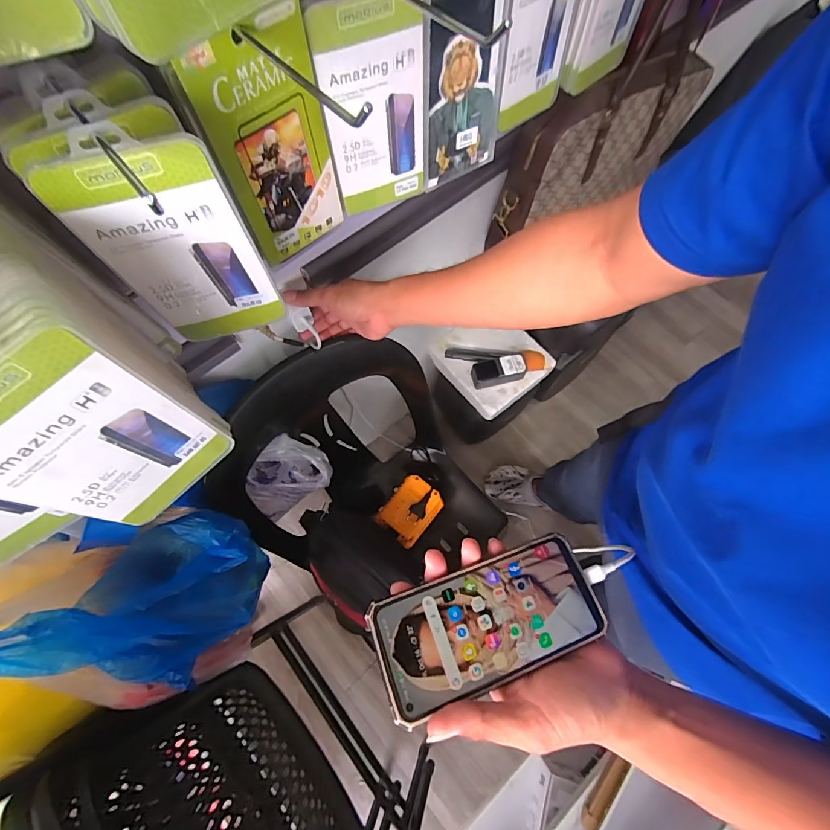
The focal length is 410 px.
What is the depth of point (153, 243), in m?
0.28
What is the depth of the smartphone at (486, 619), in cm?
29.7
